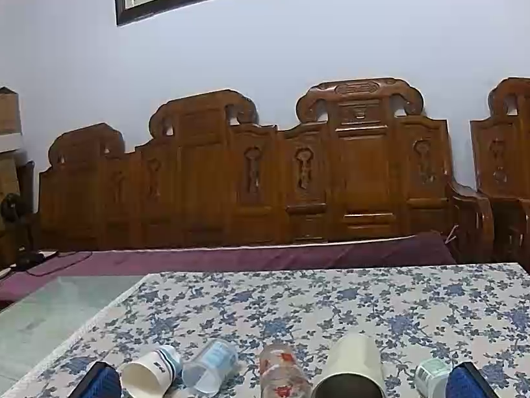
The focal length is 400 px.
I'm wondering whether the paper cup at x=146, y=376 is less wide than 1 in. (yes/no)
no
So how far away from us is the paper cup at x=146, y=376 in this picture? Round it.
21 in
